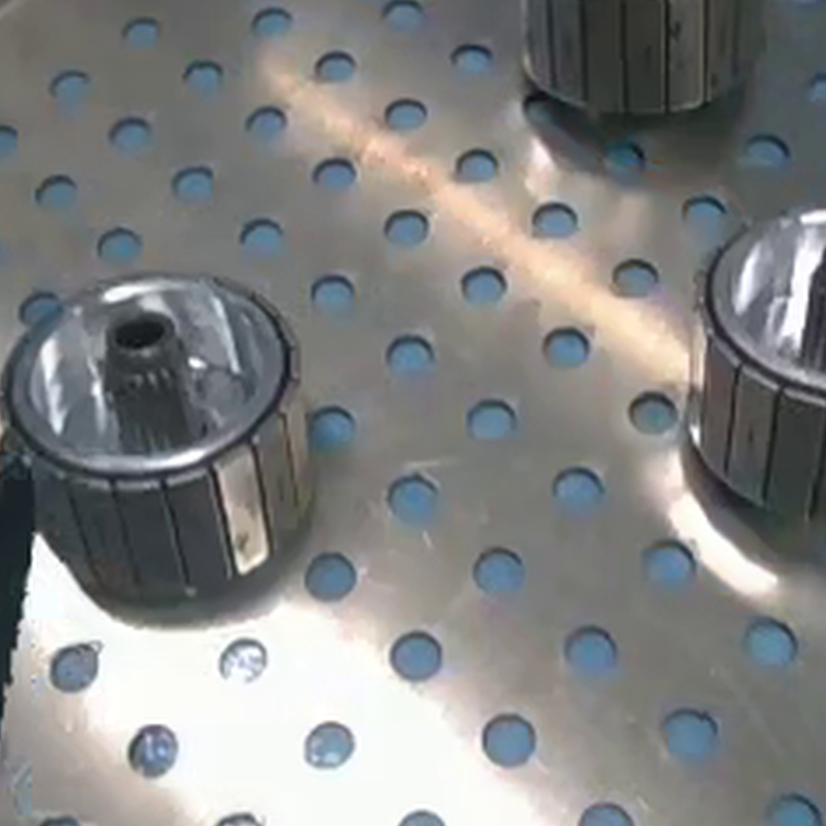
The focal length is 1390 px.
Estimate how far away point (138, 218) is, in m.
0.22
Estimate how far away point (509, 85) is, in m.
0.23
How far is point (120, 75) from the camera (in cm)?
23.8
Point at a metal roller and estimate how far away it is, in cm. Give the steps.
Pixel: (152, 411)
Endpoints: (134, 277), (180, 599)
Size in pixels = √((180 − 134)² + (599 − 277)²) = 325 px
Physical size ≈ 4.3 cm
Distance from the camera = focal length × physical size ÷ size in pixels = 1390 × 4.3 ÷ 325 = 18.4 cm
